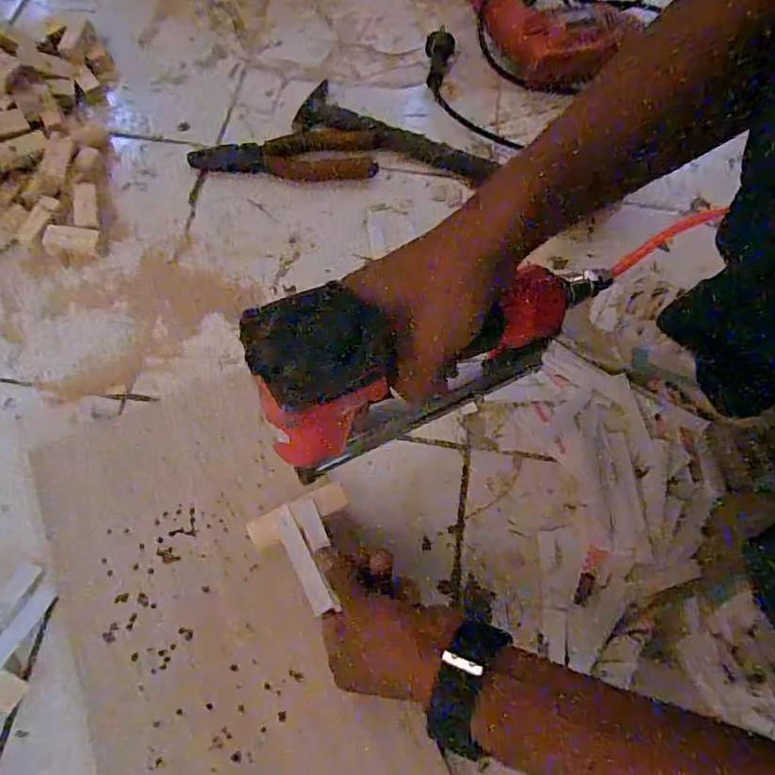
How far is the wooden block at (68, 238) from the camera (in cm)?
53.2
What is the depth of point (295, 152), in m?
0.586
